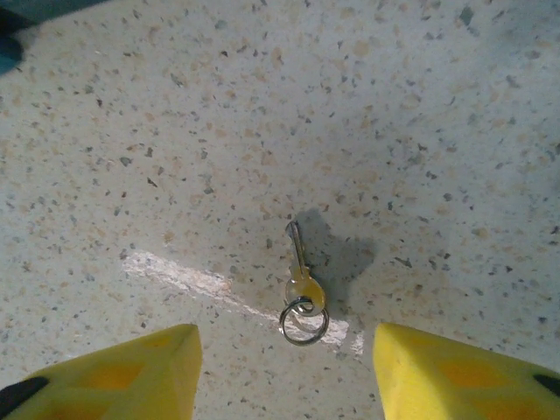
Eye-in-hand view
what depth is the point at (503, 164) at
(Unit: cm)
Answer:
9.3 centimetres.
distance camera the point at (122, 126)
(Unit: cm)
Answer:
11.5 centimetres.
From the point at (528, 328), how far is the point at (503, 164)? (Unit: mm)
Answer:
49 millimetres.
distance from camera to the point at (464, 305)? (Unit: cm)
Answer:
10.2 centimetres.
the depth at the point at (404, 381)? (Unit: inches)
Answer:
2.8 inches.
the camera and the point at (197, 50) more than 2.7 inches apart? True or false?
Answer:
True.
